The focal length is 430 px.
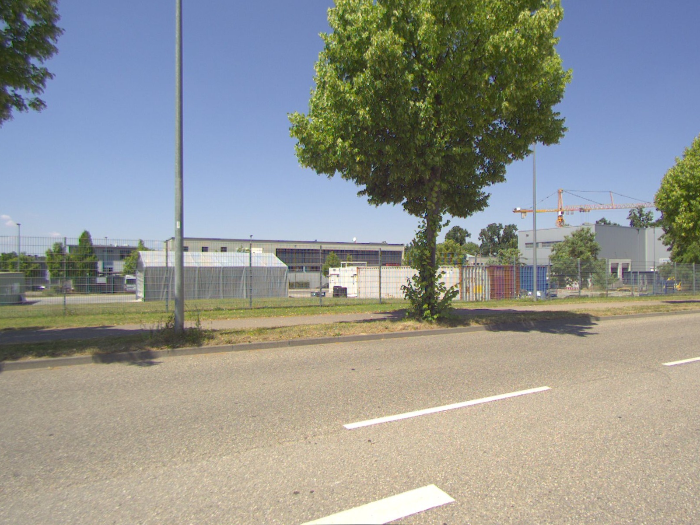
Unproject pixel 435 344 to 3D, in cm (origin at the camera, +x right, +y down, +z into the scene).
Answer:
(157, 145, 784)

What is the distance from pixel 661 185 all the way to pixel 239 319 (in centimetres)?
1815

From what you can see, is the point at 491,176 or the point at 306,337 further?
the point at 491,176

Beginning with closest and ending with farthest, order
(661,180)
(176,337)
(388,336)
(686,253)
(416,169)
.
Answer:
1. (176,337)
2. (388,336)
3. (416,169)
4. (661,180)
5. (686,253)

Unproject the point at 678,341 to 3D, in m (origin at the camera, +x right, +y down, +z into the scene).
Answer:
(6.72, 1.54, 8.57)

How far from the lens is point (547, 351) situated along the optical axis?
7.36 metres

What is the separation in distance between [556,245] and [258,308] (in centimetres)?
5549

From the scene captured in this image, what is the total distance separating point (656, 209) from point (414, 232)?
49.9 ft

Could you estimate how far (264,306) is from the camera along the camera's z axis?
43.6ft

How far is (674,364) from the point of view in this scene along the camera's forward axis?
21.3 ft

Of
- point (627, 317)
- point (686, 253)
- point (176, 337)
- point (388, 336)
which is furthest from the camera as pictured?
point (686, 253)

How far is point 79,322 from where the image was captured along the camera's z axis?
10016 millimetres

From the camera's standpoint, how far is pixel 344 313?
1193 centimetres

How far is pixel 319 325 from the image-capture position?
8.94 m

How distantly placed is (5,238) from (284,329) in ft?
26.9

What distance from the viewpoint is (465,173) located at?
12.2 m

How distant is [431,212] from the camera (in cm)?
1031

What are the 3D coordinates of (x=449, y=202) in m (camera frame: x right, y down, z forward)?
(2.76, -1.59, 11.86)

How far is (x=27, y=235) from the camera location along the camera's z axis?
1140 centimetres

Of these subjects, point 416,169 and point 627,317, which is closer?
point 416,169

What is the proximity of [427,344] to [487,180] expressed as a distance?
19.1 ft

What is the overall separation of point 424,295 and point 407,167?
2.97 metres

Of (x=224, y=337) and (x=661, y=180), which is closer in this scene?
(x=224, y=337)
